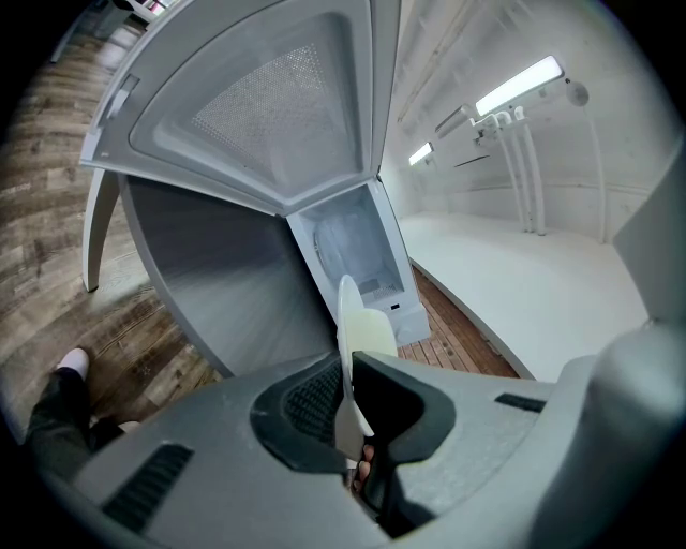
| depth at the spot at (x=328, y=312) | 0.48 metres |
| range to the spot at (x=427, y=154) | 2.76 metres |
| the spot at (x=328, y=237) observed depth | 0.60 metres |
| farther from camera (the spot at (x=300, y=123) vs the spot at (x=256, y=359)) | The spot at (x=256, y=359) |
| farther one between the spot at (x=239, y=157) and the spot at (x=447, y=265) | The spot at (x=447, y=265) |
